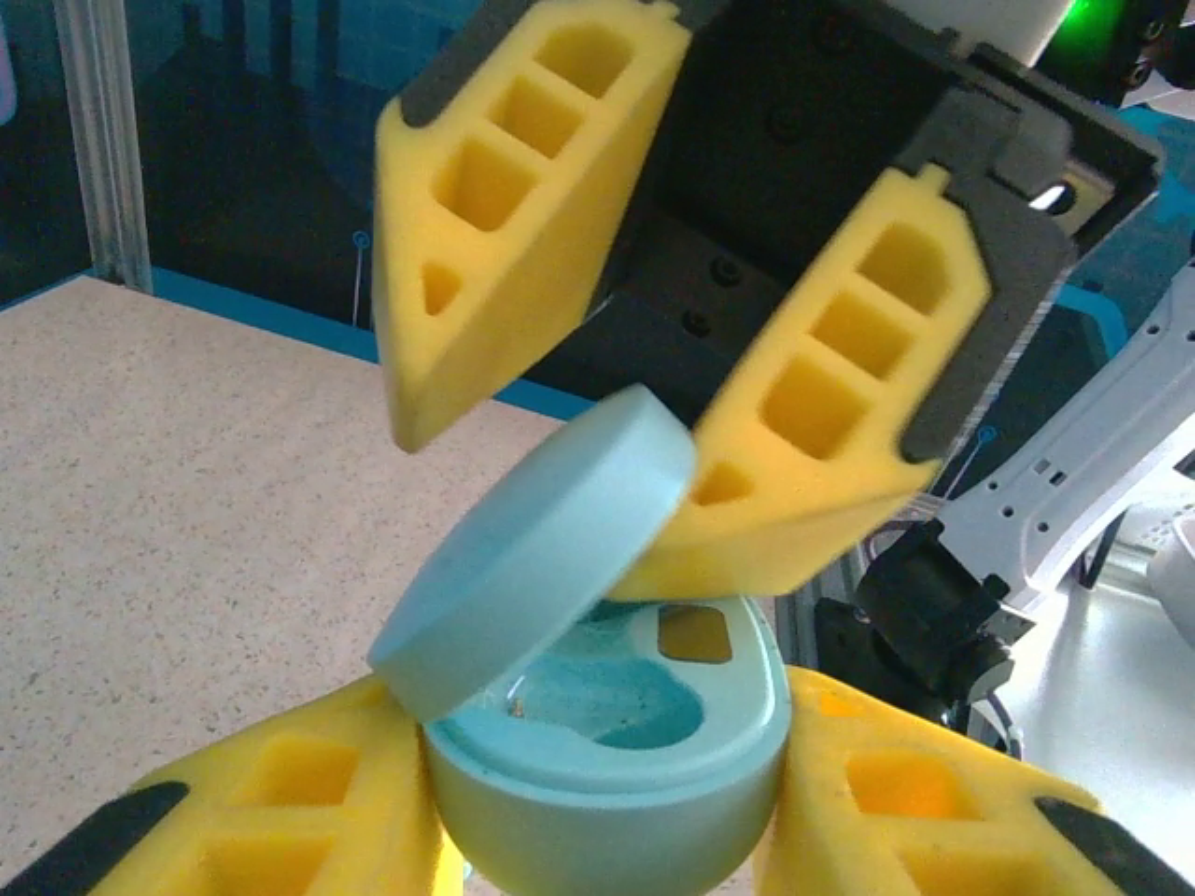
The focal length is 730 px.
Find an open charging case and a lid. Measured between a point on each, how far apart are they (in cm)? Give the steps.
Open charging case: pixel (617, 784), depth ≈ 6.0 cm
Lid: pixel (533, 551), depth ≈ 5.9 cm
Difference across the image ≈ 2.1 cm
Depth difference = 6.0 − 5.9 = 0.1 cm
Straight-line distance = √(difference across the image² + depth difference²) = √(2.1² + 0.1²) = 2.1 cm
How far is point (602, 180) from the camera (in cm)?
9.7
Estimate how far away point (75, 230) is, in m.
0.706
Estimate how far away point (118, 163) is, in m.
0.693
